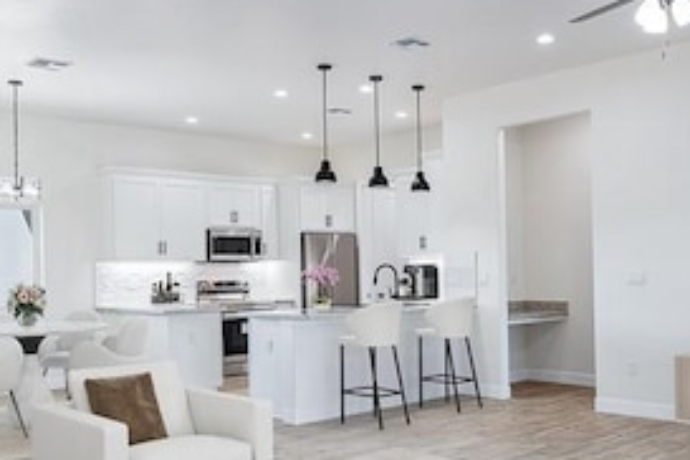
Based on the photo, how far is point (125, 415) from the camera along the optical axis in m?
3.90

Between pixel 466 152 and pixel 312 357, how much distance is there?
2.65 metres

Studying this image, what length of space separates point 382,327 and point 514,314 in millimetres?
2626

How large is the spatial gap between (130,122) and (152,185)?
77 centimetres

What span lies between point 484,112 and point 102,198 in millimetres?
4468

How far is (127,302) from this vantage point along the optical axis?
9.30 metres

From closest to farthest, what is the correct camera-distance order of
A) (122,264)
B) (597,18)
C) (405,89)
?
(597,18)
(405,89)
(122,264)

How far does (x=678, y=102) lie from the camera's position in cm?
595

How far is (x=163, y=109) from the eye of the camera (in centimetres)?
853

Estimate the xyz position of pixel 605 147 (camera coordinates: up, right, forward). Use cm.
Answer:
(71, 226, 645)

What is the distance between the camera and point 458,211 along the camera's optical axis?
763 centimetres

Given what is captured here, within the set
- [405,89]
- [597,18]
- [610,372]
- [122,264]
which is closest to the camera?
[597,18]

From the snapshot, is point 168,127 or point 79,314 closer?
point 79,314

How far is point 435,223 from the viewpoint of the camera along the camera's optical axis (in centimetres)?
896

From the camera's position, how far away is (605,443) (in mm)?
5268

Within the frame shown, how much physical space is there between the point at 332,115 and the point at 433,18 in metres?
3.55

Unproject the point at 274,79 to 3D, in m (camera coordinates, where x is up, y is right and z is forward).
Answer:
(1.37, -0.62, 7.17)

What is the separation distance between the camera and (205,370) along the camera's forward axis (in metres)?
8.61

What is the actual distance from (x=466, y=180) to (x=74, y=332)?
3.84 metres

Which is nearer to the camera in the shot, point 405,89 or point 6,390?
point 6,390

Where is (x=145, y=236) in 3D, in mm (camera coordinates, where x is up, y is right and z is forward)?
(-84, -2278, 9200)

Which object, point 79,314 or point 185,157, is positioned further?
point 185,157

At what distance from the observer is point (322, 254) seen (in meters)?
10.5
